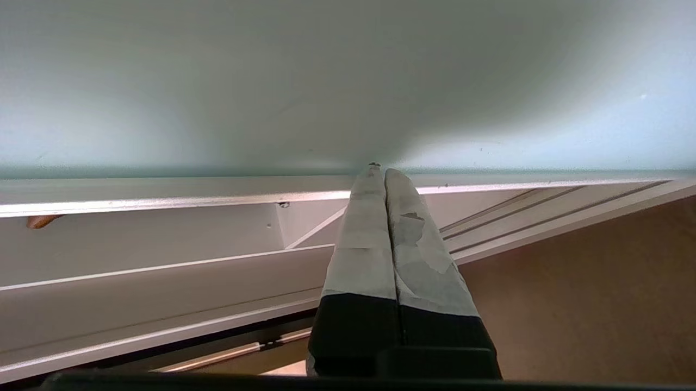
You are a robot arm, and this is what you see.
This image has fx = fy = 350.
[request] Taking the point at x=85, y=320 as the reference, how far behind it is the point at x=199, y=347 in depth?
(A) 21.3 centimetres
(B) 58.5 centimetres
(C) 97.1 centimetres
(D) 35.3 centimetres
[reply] A
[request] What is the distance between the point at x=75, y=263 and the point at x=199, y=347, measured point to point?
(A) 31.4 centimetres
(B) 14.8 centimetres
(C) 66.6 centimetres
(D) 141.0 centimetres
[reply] A
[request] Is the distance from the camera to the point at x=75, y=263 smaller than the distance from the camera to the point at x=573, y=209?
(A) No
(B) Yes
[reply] B
